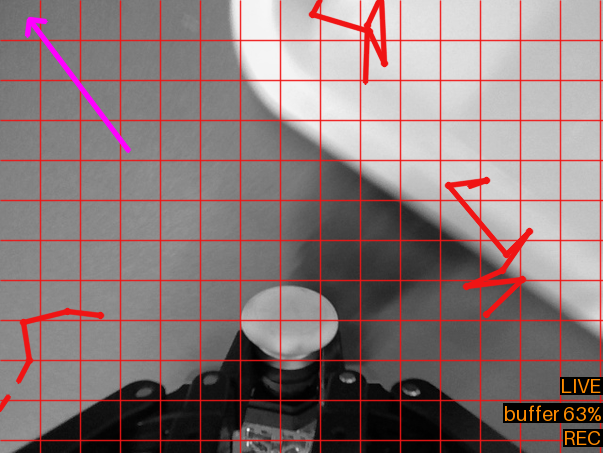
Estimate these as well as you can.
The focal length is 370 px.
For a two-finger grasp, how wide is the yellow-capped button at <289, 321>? 37 mm.
